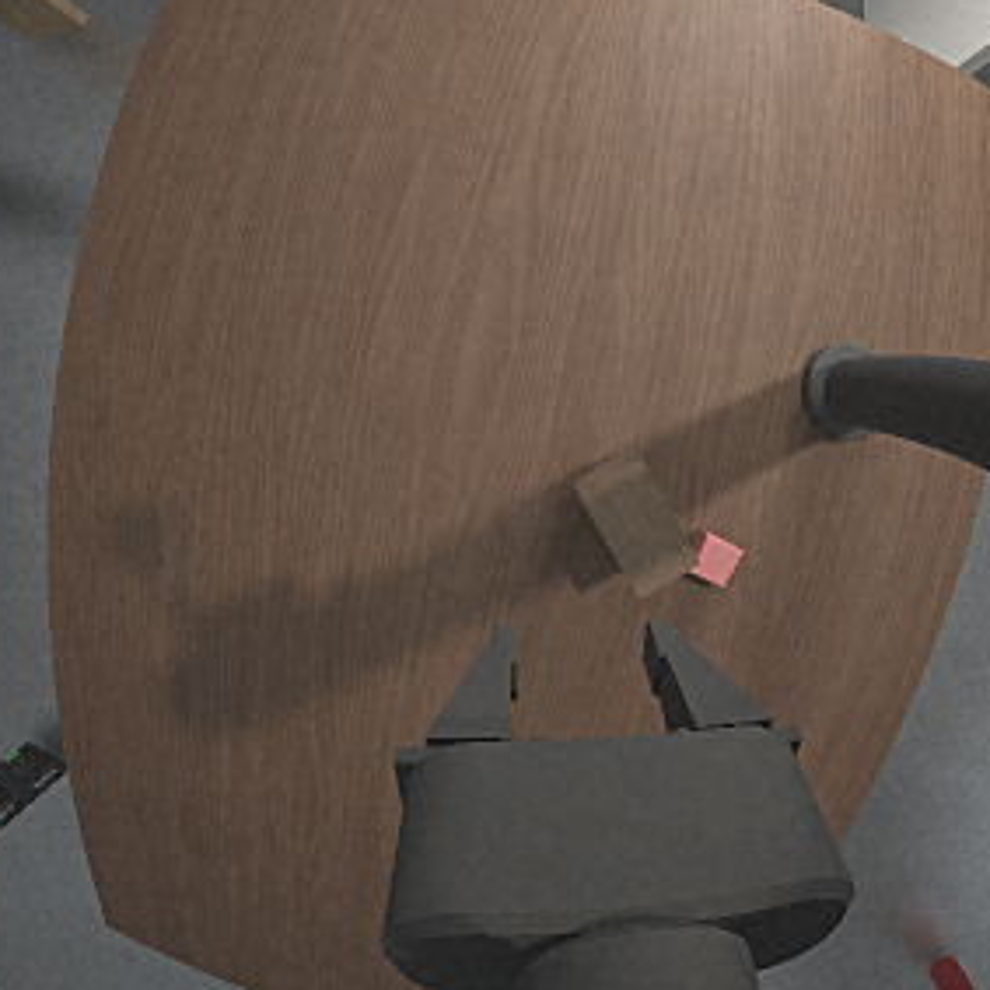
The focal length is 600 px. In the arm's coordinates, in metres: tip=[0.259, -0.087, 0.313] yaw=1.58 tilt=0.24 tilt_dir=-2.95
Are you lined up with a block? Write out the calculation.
Block: at (638, 522)
Going straight down, the gripper lands at: (555, 490)
Offset right in the picture ≈ 0.059 m
Offset up in the picture ≈ -0.013 m
Picture right, in the arm's axes = (cos(yaw), sin(yaw)) = (cos(1.58), sin(1.58)) = (-0.009, 1.000)
Picture up, in the arm's axes = (-sin(yaw), cos(yaw)) = (-1.000, -0.009)
Move = offset right * picture right + offset up * picture up = 0.059 * (-0.009, 1.000) + (-0.013) * (-1.000, -0.009) = (0.012, 0.059) m
Target = tip + move = (0.259, -0.087) + (0.012, 0.059) = (0.271, -0.028) m
Distance to move = sqrt(0.012^2 + 0.059^2) = 0.060 m
Lined up (within 0.02 m)? 0.060 >= 0.02, so no
